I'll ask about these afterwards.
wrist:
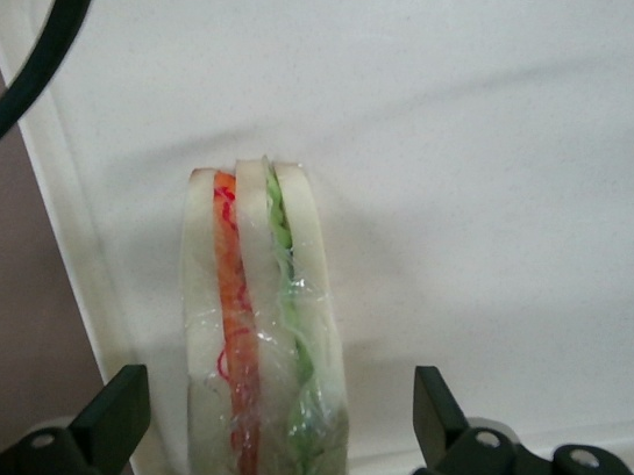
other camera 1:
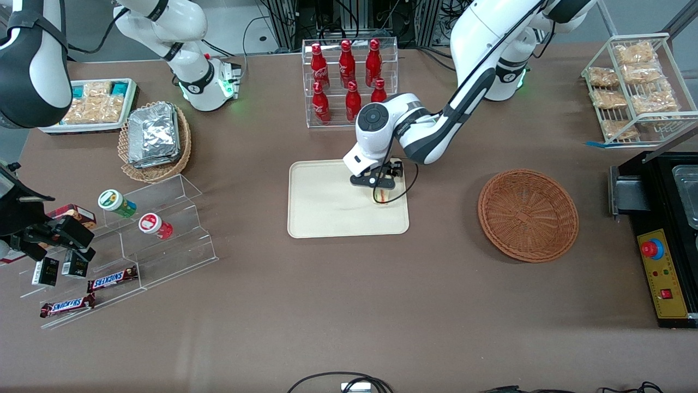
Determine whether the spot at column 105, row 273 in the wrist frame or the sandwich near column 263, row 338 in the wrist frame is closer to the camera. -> The sandwich near column 263, row 338 in the wrist frame is nearer the lens.
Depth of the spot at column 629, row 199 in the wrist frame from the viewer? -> I'd say 182 millimeters.
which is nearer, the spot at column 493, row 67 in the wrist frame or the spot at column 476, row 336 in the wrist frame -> The spot at column 493, row 67 in the wrist frame is nearer.
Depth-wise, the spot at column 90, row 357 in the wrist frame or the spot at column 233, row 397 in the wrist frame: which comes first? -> The spot at column 233, row 397 in the wrist frame is the nearer one.
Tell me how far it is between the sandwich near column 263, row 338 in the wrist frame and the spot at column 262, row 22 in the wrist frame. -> Approximately 120 millimeters.
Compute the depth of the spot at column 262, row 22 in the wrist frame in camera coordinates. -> That's 173 millimeters.
